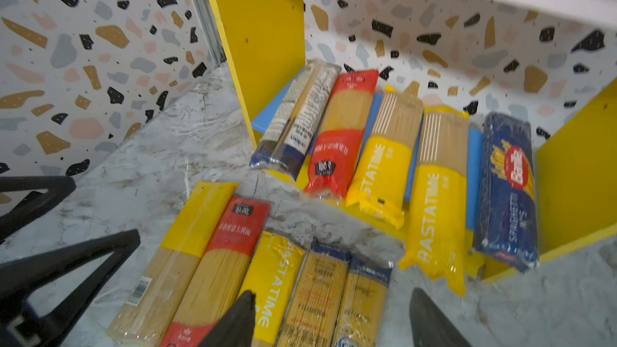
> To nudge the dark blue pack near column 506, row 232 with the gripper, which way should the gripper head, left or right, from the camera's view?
Right.
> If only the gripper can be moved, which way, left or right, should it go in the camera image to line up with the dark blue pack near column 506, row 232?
Right.
